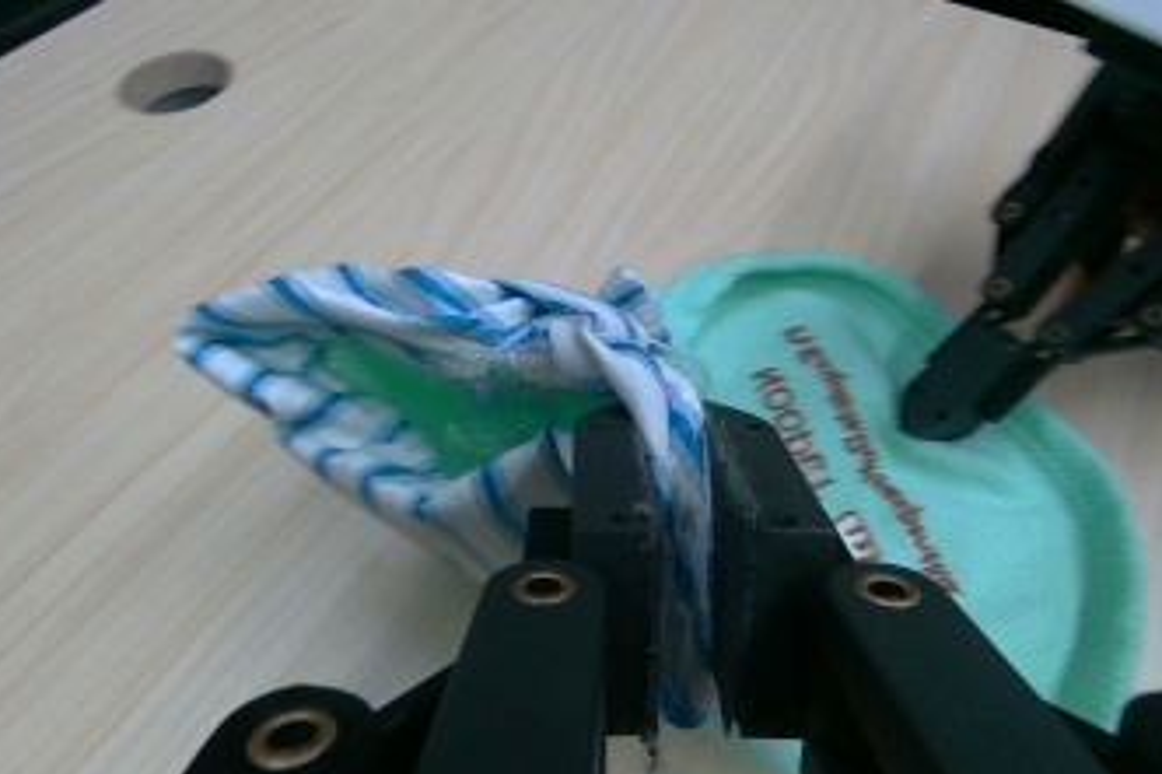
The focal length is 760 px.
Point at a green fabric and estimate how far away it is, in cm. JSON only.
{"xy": [992, 509], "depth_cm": 22.7}
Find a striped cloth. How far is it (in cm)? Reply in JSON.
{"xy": [484, 330], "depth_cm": 11.7}
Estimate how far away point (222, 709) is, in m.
0.19
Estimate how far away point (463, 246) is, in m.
0.28
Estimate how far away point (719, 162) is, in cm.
31.6
